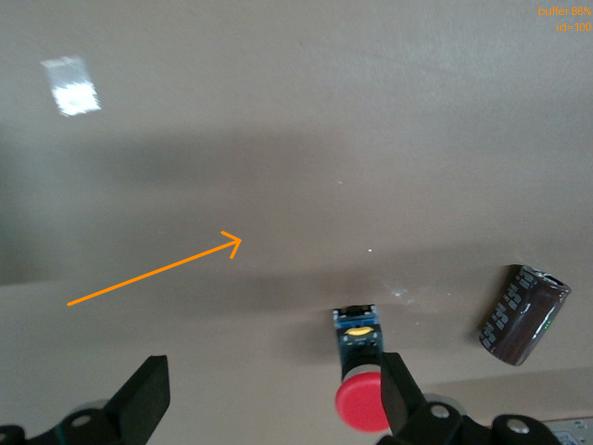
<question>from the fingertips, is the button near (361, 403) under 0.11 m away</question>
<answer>Yep.</answer>
